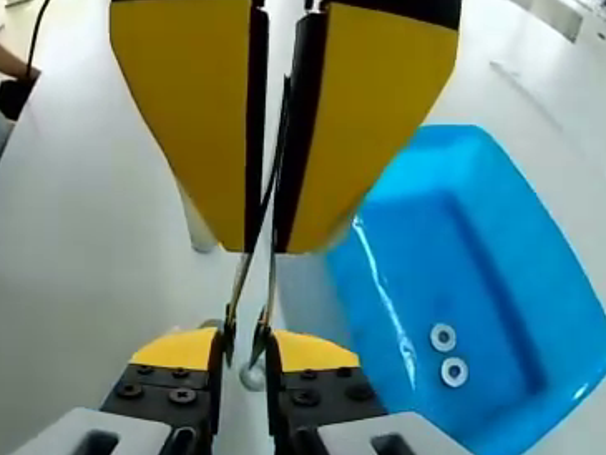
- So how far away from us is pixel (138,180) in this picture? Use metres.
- 0.205m
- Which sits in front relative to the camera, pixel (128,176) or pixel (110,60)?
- pixel (128,176)
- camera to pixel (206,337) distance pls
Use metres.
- 0.099m
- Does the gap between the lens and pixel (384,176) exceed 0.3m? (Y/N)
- N
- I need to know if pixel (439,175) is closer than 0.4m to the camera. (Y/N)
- Y
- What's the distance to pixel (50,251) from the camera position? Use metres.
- 0.162m
